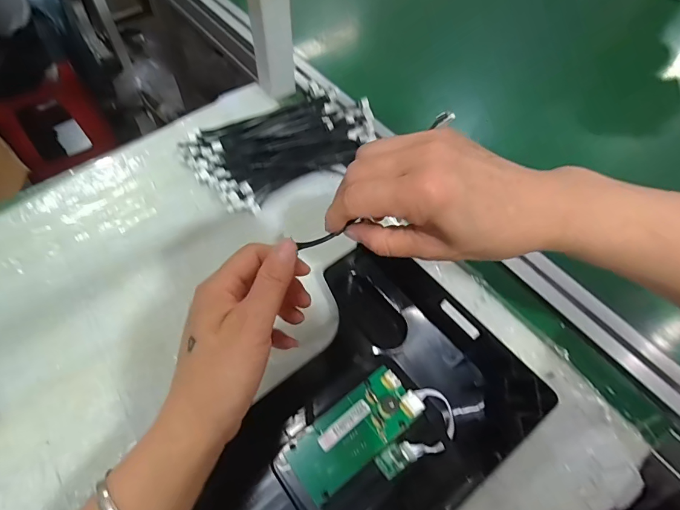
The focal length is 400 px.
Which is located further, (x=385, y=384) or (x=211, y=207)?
(x=211, y=207)

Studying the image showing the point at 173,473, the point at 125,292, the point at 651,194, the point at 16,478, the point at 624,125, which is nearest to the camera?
the point at 173,473

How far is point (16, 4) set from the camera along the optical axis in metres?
1.001

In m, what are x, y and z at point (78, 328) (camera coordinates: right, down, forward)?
(-0.254, 0.071, 0.362)

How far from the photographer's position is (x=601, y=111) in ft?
3.391

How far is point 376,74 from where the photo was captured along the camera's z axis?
57.25 inches

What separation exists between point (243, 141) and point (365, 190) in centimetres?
31.1

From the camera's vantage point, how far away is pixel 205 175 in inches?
17.46

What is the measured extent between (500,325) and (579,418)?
3.60 inches

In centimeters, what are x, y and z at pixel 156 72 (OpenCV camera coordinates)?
(-73.1, -72.7, 151.7)

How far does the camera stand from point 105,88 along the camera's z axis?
169.8 centimetres

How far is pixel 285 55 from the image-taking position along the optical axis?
0.531 m

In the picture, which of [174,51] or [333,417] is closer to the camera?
[333,417]

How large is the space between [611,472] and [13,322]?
0.539m

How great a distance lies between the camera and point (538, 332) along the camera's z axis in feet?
1.286

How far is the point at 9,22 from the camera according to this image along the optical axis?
0.995m

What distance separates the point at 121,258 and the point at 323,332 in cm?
23.3

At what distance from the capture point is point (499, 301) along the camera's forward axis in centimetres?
40.4

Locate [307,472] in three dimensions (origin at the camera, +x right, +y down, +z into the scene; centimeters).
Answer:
(-2.6, 16.6, 30.3)

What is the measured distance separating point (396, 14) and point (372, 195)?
4.153 ft

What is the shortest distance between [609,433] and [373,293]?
21.6 cm

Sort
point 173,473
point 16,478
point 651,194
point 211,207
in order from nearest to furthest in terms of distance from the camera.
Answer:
point 173,473 → point 651,194 → point 16,478 → point 211,207

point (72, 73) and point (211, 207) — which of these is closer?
point (211, 207)
